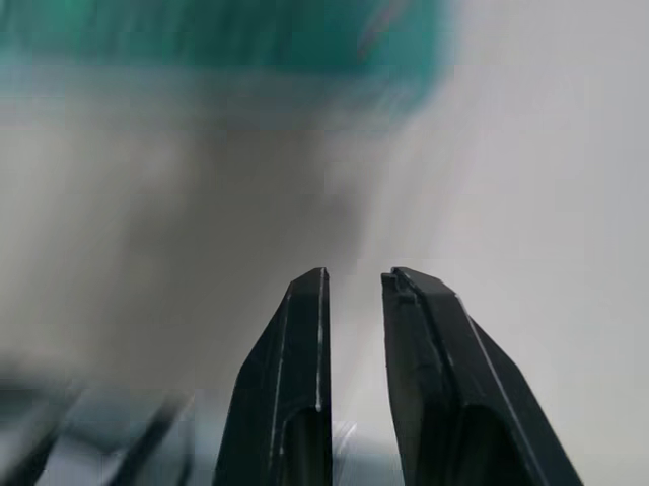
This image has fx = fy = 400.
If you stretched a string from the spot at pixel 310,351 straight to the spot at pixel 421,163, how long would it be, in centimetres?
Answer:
Measured in 3D, the distance from the spot at pixel 310,351 to the spot at pixel 421,163 is 11.4 centimetres.
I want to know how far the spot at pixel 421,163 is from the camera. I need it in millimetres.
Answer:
The spot at pixel 421,163 sits 160 millimetres from the camera.
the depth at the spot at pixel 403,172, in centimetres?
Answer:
The range from the camera to the spot at pixel 403,172 is 16.0 centimetres.
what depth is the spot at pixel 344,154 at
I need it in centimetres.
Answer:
The spot at pixel 344,154 sits 15.9 centimetres from the camera.
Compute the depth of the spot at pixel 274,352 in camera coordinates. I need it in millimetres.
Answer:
From the lens, the spot at pixel 274,352 is about 67 millimetres away.
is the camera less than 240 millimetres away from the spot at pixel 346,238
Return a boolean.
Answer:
True
